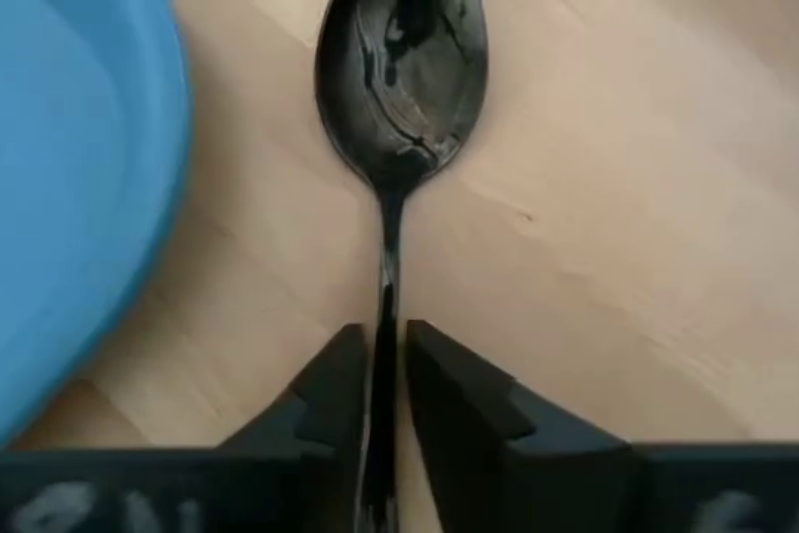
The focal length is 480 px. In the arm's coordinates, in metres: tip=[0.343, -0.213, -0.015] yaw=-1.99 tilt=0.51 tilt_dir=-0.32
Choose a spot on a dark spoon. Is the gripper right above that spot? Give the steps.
Dark spoon: pixel (403, 67)
Spot straight below the gripper: (393, 349)
Offset right in the image ≈ 0.002 m
Offset up in the image ≈ 0.055 m
Image right, in the arm's axes = (cos(yaw), sin(yaw)) = (cos(-1.99), sin(-1.99)) = (-0.407, -0.913)
Image up, in the arm's axes = (-sin(yaw), cos(yaw)) = (0.913, -0.407)
Move = offset right · image right + offset up · image up = 0.002 · (-0.407, -0.913) + 0.055 · (0.913, -0.407) = (0.049, -0.024) m
Goal = tip + move = (0.343, -0.213) + (0.049, -0.024) = (0.392, -0.237) m
Distance to move = √(0.049² + (-0.024)²) = 0.055 m
Lined up (within 0.02 m)? 0.055 ≥ 0.02, so no
